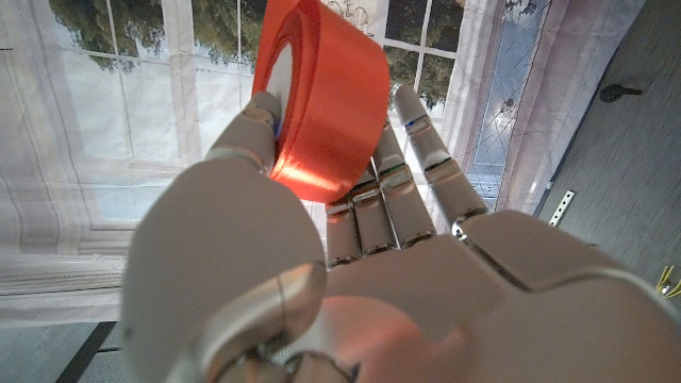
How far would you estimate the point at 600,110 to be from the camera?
1.326m

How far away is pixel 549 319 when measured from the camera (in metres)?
0.047

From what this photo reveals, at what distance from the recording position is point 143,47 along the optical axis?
0.392 m

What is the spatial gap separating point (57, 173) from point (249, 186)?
614 millimetres

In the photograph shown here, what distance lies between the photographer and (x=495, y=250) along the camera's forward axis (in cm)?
6.5

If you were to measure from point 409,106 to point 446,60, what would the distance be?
466 mm

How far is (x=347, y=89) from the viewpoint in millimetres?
95

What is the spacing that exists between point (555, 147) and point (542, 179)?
82mm

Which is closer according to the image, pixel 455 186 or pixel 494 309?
pixel 494 309

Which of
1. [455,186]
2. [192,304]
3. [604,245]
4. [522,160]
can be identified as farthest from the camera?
[604,245]

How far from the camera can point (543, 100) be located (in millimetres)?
588

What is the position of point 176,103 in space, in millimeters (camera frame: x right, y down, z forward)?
(-288, -156, 428)

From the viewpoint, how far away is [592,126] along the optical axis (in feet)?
4.483

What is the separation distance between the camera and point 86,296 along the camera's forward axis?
1.697 ft

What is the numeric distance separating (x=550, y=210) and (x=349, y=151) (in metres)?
2.057

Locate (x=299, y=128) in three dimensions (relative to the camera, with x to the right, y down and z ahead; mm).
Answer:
(-14, -24, 90)

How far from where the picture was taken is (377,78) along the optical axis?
103mm

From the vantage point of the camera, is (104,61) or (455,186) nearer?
(455,186)

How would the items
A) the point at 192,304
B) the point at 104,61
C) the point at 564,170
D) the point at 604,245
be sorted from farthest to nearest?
the point at 564,170
the point at 604,245
the point at 104,61
the point at 192,304

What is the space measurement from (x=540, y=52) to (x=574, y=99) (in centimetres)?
14.7

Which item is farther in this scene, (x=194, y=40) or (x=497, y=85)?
(x=497, y=85)

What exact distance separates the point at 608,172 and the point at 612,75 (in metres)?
0.484

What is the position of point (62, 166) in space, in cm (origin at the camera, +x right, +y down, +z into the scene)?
(-49.6, -5.2, 43.1)
